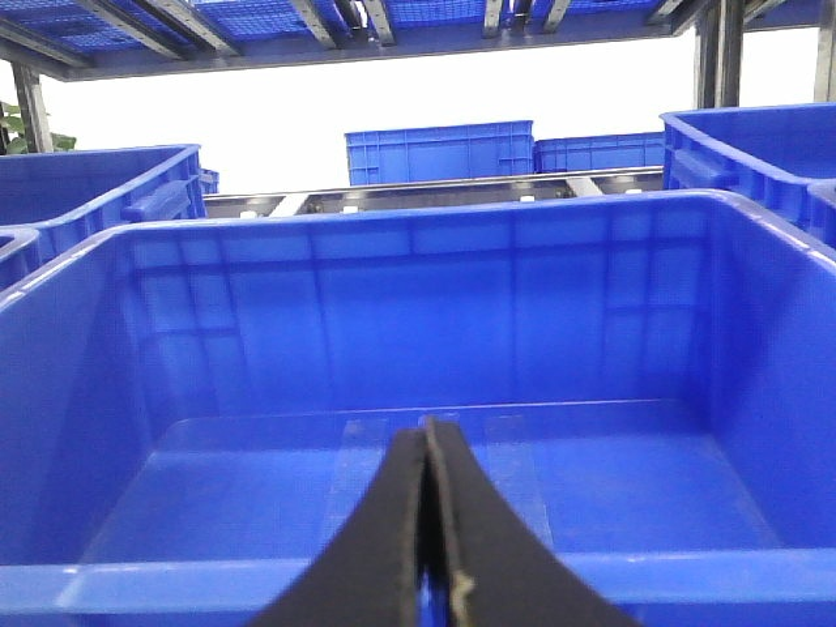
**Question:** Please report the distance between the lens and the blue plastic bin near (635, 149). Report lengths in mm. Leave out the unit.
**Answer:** 1579

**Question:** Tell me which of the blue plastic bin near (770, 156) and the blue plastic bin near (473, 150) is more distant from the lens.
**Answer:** blue plastic bin near (473, 150)

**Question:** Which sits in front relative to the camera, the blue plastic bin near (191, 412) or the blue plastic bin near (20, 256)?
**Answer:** blue plastic bin near (20, 256)

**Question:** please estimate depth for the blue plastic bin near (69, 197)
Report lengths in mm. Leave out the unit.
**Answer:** 750

